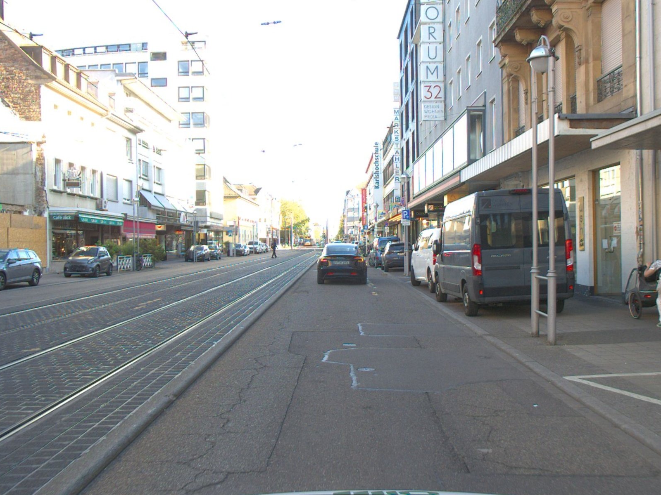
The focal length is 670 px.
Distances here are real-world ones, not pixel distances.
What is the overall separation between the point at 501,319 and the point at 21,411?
358 inches

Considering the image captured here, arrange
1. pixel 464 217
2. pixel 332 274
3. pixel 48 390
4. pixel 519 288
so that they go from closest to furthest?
pixel 48 390 < pixel 519 288 < pixel 464 217 < pixel 332 274

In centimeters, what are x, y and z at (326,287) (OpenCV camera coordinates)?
(-11, 127, 2238)

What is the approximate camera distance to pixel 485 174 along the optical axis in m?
23.6

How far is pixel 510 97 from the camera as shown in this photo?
25004mm

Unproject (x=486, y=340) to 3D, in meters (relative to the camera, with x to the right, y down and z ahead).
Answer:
(2.49, 1.42, 10.61)

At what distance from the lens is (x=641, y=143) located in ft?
41.4

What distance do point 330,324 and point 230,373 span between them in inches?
191

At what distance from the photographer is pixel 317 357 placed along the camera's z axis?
29.1 ft

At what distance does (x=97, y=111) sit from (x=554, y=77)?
4175cm

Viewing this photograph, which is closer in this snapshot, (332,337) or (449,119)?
(332,337)

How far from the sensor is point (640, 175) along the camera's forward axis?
14.2 metres

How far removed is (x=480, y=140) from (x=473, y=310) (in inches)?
718

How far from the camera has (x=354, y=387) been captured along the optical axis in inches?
278

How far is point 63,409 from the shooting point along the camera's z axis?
5.97m

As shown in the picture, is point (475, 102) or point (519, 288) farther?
point (475, 102)

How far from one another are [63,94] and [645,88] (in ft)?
117

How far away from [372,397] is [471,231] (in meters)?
7.16

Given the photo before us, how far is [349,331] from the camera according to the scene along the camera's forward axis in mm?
11509

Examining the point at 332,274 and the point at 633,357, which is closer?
the point at 633,357

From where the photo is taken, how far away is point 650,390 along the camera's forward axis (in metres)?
6.68

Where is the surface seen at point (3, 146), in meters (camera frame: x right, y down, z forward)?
(-18.35, -5.43, 38.04)

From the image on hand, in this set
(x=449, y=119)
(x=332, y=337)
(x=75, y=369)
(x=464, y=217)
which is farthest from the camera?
(x=449, y=119)
